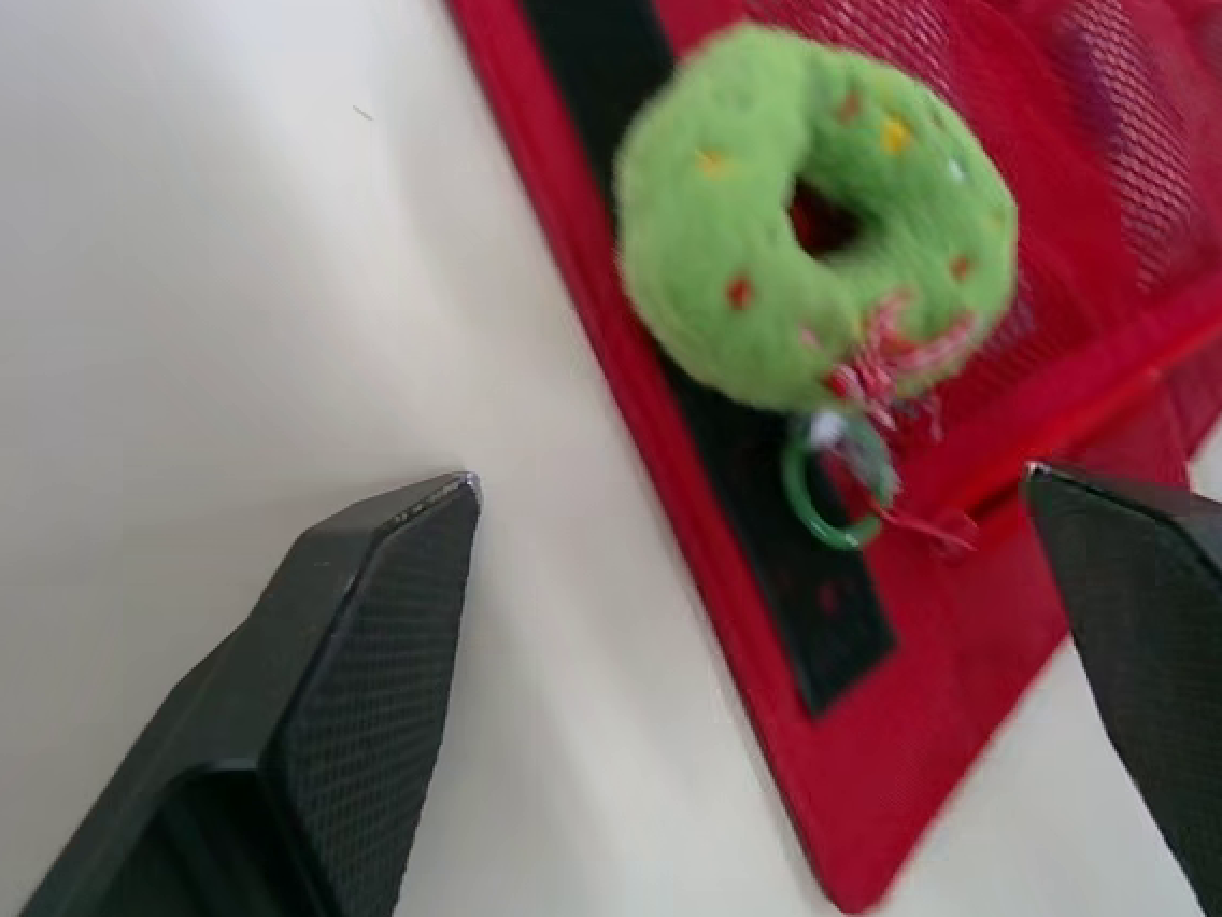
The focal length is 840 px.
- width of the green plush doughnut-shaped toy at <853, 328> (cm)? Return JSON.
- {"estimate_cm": 5.8}
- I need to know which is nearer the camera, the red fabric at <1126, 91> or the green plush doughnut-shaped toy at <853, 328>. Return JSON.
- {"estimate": "green plush doughnut-shaped toy"}
